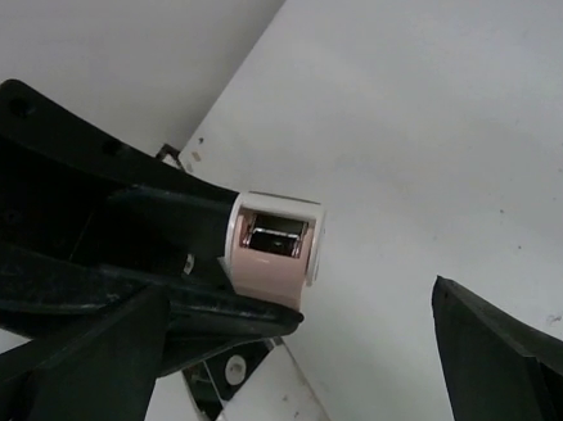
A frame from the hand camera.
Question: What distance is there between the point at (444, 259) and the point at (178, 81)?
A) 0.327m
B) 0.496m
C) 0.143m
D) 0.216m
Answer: B

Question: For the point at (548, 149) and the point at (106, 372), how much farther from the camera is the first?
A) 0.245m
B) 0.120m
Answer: A

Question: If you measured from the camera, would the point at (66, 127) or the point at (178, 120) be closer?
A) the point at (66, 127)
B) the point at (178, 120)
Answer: A

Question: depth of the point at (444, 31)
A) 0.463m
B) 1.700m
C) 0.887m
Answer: A

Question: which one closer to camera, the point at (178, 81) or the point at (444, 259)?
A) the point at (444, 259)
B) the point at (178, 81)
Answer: A

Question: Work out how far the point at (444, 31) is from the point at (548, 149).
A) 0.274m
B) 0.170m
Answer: B

